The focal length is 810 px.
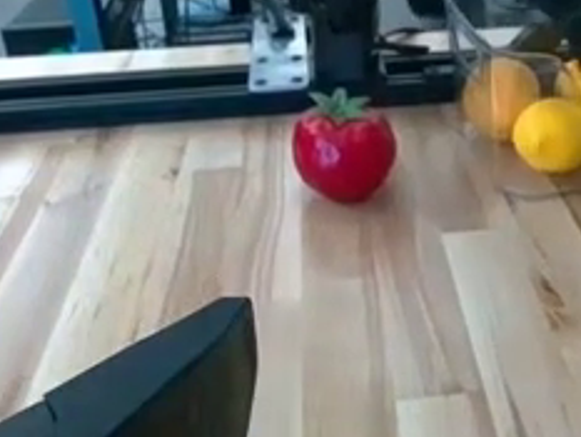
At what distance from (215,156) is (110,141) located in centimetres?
9.2

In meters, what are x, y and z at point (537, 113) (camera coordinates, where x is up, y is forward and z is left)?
(0.071, 0.529, -0.167)

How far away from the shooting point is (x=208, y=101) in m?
0.682

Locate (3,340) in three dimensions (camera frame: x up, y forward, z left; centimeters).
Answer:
(-6.4, 45.7, 14.8)

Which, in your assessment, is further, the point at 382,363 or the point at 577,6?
the point at 577,6

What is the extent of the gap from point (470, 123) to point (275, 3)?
0.282 metres

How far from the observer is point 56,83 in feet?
2.417

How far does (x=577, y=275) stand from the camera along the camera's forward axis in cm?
44.8

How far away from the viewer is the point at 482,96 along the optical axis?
1.835 ft

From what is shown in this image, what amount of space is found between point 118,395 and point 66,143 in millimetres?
614

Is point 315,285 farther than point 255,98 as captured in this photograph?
No

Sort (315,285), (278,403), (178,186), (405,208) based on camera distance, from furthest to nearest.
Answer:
1. (178,186)
2. (405,208)
3. (315,285)
4. (278,403)

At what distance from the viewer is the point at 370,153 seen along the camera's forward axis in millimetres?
521

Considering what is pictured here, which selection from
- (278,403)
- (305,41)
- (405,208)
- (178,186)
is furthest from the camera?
(305,41)

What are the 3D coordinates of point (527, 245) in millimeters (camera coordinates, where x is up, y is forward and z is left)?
(-17, 479, -145)

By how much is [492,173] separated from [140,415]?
51.1 cm

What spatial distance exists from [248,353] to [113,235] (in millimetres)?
447

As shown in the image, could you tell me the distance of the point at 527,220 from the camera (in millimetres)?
504

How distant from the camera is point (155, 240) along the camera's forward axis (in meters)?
0.529

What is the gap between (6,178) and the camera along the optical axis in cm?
62.4

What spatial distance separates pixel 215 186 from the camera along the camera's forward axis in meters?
0.584

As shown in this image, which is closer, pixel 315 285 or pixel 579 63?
pixel 315 285

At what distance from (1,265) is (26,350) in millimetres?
91
